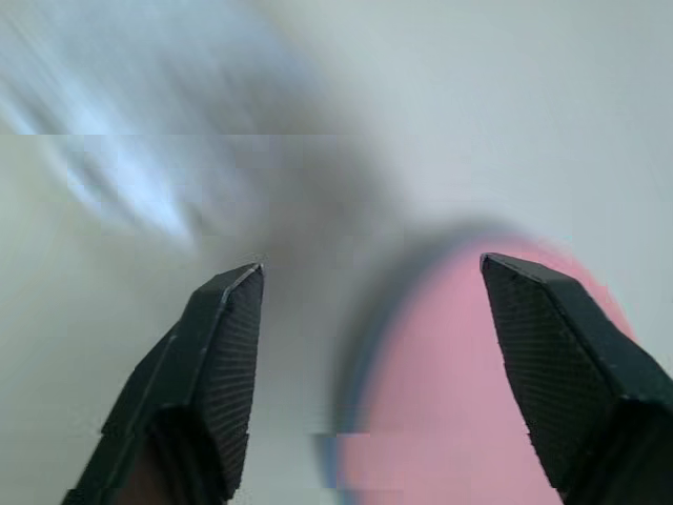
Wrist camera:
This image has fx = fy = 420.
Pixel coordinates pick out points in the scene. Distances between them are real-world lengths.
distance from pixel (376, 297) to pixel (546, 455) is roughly 104 mm
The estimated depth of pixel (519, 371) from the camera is 84 mm.
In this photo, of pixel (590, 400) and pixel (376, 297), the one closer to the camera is pixel (590, 400).
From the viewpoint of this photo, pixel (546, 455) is 74 mm away.
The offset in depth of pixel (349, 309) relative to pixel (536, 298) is 90 mm.
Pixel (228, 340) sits 71 mm from the camera.
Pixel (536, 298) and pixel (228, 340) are 56 mm apart.
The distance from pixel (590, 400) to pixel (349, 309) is 109 mm.
